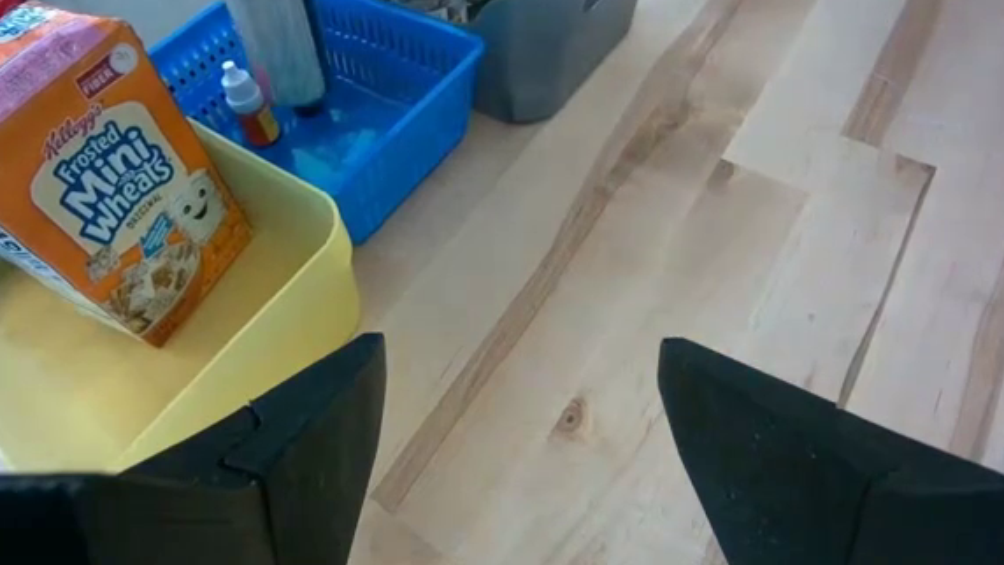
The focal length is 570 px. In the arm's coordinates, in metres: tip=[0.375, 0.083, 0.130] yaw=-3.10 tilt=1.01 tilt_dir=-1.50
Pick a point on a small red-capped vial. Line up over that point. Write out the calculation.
Small red-capped vial: pixel (250, 104)
Spot straight below the gripper: (518, 516)
Gap right in the picture ≈ -0.131 m
Gap up in the picture ≈ 0.195 m
Picture right, in the arm's axes = (cos(yaw), sin(yaw)) = (cos(-3.10), sin(-3.10)) = (-0.999, -0.042)
Picture up, in the arm's axes = (-sin(yaw), cos(yaw)) = (0.042, -0.999)
Move = gap right · picture right + gap up · picture up = -0.131 · (-0.999, -0.042) + 0.195 · (0.042, -0.999) = (0.139, -0.189) m
Goal = tip + move = (0.375, 0.083) + (0.139, -0.189) = (0.514, -0.106) m
Distance to move = √(0.139² + (-0.189)²) = 0.235 m
Lined up already (within 0.02 m)? 0.235 ≥ 0.02, so no
